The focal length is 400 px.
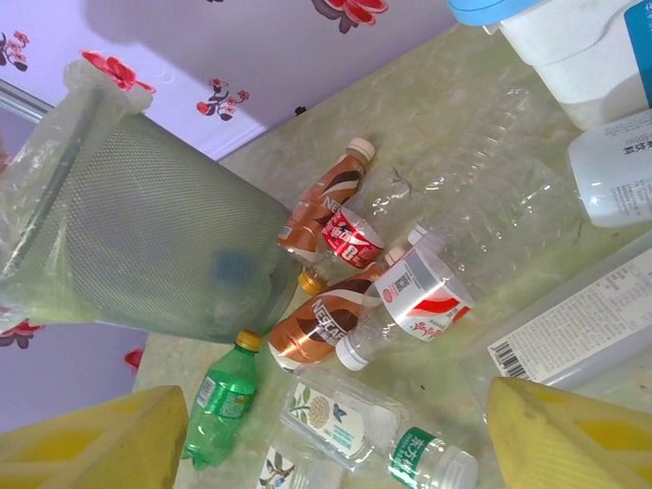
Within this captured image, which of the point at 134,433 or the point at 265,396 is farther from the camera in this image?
the point at 265,396

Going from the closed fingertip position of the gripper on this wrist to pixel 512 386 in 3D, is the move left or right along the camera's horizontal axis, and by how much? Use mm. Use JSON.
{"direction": "right", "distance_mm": 37}

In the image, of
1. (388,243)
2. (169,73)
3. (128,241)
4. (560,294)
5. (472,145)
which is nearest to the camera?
(560,294)

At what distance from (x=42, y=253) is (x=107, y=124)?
0.120 m

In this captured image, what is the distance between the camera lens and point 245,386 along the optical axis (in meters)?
0.459

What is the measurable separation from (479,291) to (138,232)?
307 mm

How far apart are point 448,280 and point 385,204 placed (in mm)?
115

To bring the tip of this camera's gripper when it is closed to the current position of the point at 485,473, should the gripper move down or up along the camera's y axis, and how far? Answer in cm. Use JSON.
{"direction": "down", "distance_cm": 12.6}

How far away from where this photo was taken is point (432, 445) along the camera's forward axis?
0.280 meters

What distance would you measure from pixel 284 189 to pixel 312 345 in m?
0.304

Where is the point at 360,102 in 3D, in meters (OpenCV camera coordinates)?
(0.044, -0.202, 0.561)

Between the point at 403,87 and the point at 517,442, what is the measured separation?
1.620 feet

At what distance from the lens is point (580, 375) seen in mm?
219

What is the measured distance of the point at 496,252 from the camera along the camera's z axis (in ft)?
1.043

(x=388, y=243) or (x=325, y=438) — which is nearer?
(x=325, y=438)

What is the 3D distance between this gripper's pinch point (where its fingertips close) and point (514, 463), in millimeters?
39

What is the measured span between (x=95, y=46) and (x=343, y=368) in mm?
620

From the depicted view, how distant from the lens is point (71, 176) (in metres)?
0.317

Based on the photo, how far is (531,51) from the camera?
23.9 cm

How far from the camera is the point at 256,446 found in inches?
17.71

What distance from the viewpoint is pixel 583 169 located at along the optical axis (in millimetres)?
246

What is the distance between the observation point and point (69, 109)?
12.92 inches

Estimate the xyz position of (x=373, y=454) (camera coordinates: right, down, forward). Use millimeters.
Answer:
(33, 154, 290)

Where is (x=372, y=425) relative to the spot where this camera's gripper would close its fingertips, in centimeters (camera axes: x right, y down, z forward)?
(3.1, 9.9, 20.3)

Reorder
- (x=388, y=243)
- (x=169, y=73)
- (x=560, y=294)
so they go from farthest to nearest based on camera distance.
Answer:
1. (x=169, y=73)
2. (x=388, y=243)
3. (x=560, y=294)

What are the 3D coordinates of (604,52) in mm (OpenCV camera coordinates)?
(165, -116, 235)

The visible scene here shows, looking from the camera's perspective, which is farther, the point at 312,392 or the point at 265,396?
the point at 265,396
